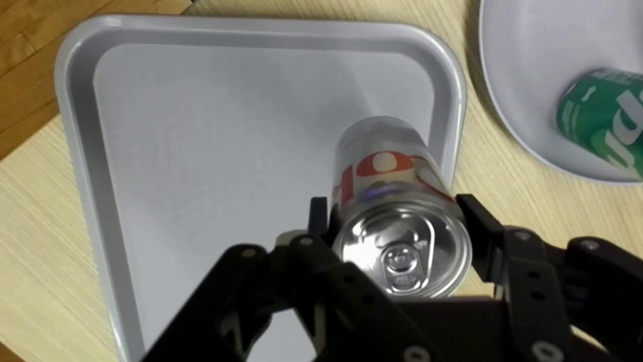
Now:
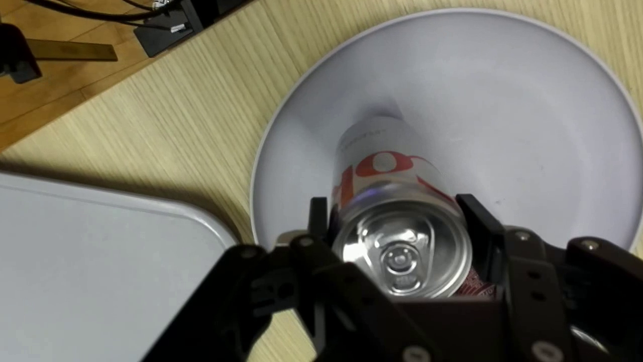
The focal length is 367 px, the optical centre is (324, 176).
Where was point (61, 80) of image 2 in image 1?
hidden
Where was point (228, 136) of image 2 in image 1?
out of view
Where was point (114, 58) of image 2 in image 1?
out of view
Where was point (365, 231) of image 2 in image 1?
moved
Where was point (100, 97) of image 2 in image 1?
out of view
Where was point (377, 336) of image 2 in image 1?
on the gripper
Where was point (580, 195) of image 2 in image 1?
out of view
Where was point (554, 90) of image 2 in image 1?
out of view
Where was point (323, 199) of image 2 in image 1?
on the gripper
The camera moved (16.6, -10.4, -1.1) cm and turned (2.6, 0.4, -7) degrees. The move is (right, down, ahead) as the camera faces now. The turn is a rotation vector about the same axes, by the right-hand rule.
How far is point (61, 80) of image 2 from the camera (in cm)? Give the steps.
Match in image 1: hidden, so can't triangulate
Estimated depth ≈ 102.0 cm
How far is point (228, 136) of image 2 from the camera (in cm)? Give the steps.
Match in image 1: out of view, so can't triangulate
Estimated depth ≈ 26.3 cm
